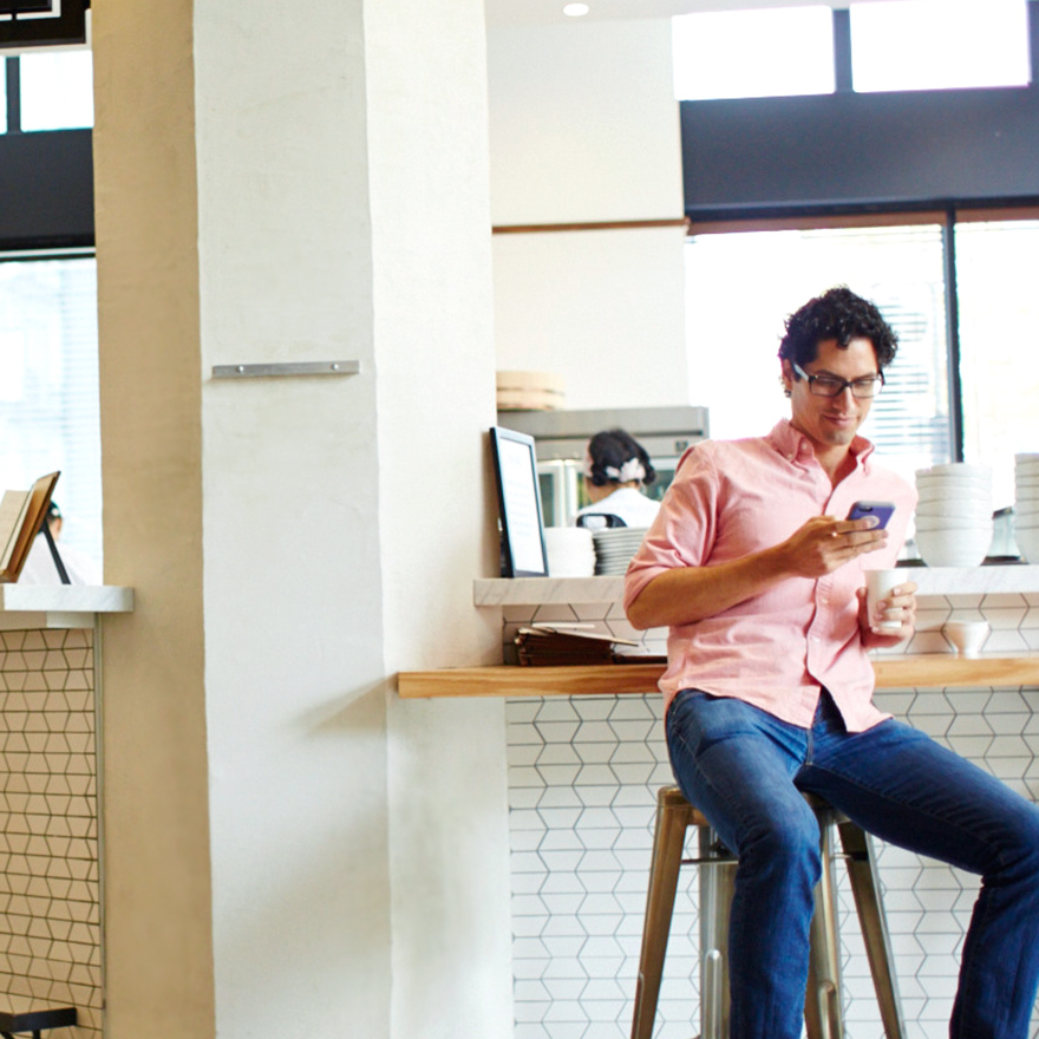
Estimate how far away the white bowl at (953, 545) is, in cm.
285.0
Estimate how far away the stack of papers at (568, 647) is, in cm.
282.0
